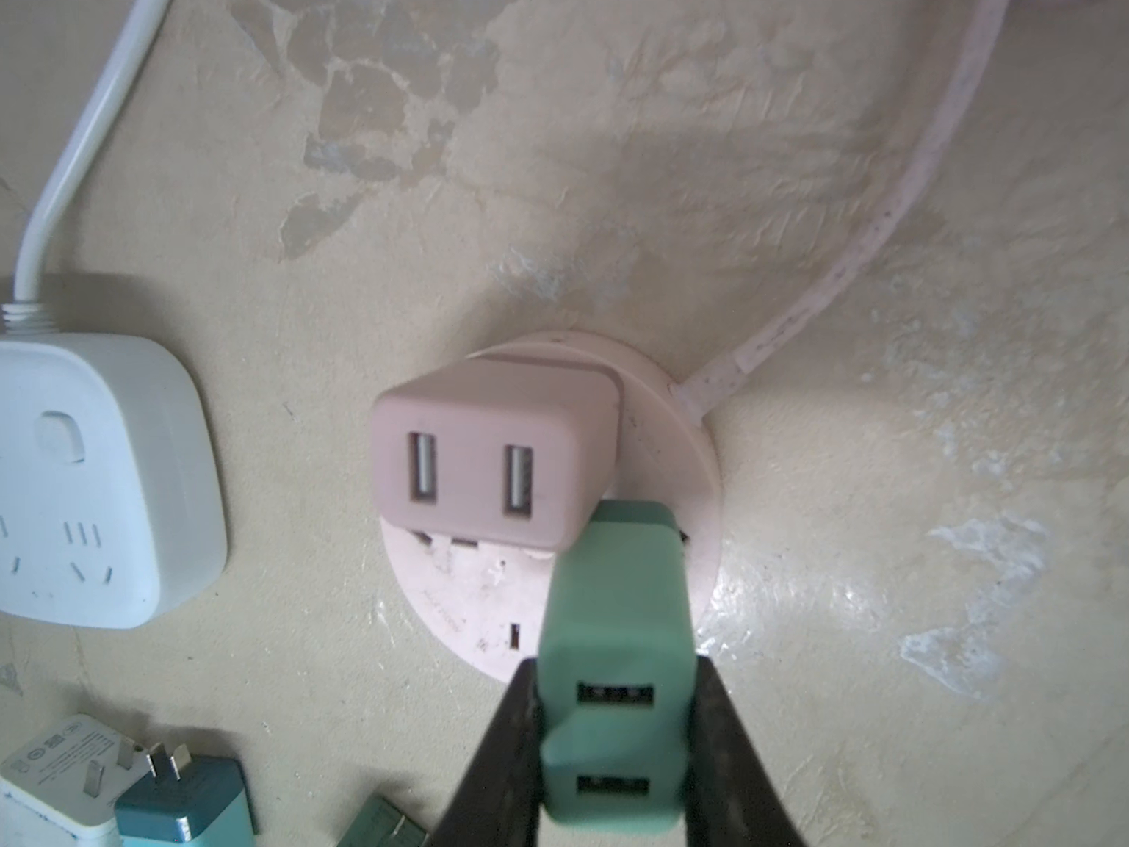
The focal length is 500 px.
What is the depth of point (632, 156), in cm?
14.1
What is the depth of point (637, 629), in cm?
7.8
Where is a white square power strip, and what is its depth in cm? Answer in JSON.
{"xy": [64, 777], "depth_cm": 21.5}
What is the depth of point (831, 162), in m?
0.133
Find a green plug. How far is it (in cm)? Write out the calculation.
Position in the image: (617, 661)
Opposite edges: (537, 663), (695, 669)
Size in the image = √((695 − 537)² + (669 − 663)²) = 158 px
Physical size ≈ 2.5 cm
Distance from the camera = focal length × physical size ÷ size in the image = 500 × 2.5 ÷ 158 = 7.9 cm
